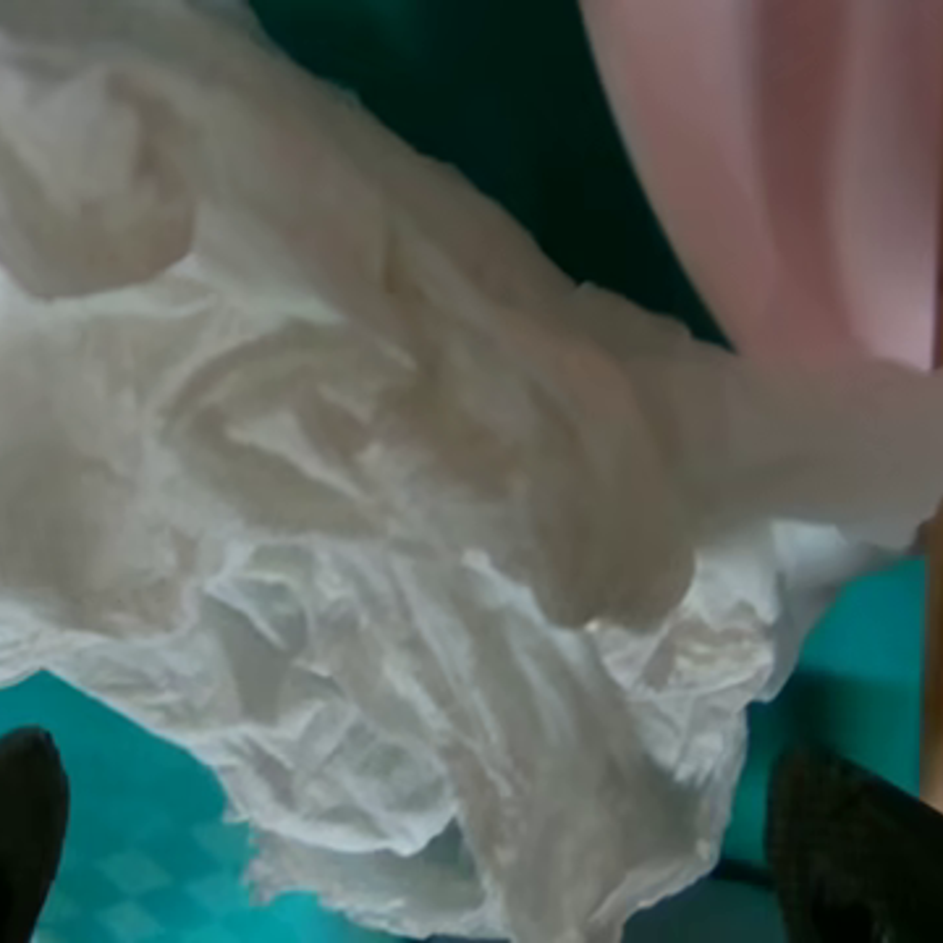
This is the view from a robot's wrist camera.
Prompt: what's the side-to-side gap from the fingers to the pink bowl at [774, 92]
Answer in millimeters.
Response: Right by 31 millimetres.

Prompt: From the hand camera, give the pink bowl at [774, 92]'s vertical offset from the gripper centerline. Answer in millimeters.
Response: Up by 70 millimetres.

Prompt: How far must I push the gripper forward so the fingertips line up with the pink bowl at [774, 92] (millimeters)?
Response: 8 millimetres.

